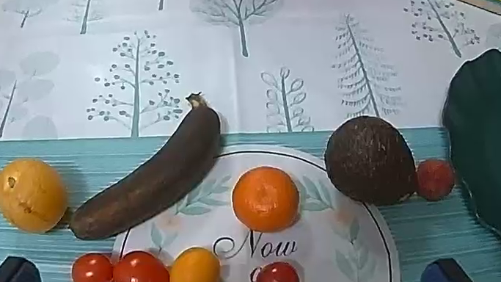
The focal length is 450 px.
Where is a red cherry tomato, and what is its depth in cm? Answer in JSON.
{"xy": [277, 281], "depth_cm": 27.5}
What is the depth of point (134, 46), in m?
0.427
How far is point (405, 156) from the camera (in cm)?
30.0
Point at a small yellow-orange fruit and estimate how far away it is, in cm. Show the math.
Location: (195, 274)
Endpoints: (169, 274), (221, 274)
Apparent size = 221 − 169 = 52 px
Real size ≈ 3.3 cm
Distance = focal length × real size ÷ apparent size = 450 × 3.3 ÷ 52 = 28.6 cm
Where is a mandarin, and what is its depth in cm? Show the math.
Location: (266, 199)
Endpoints: (232, 199), (300, 199)
Apparent size = 300 − 232 = 68 px
Real size ≈ 4.6 cm
Distance = focal length × real size ÷ apparent size = 450 × 4.6 ÷ 68 = 30.4 cm
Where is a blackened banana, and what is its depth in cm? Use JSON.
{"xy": [147, 178], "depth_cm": 30.9}
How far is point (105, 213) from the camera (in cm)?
29.8
